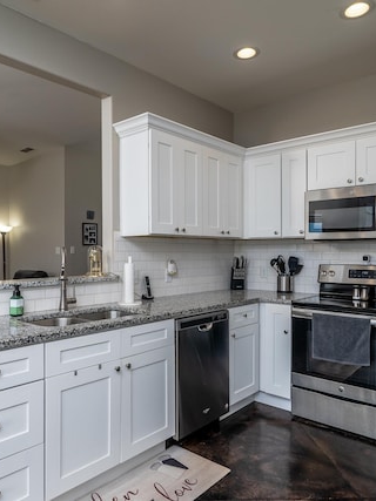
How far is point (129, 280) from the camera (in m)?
2.803
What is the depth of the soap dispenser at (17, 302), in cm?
226.6
